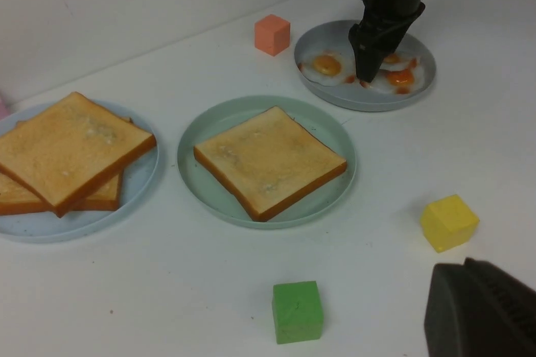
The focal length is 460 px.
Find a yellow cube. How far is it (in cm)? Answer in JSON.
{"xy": [448, 222], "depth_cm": 41.0}
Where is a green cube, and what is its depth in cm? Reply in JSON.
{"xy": [297, 311], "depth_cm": 34.1}
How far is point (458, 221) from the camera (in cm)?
41.1
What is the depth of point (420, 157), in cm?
51.2
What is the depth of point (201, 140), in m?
0.501
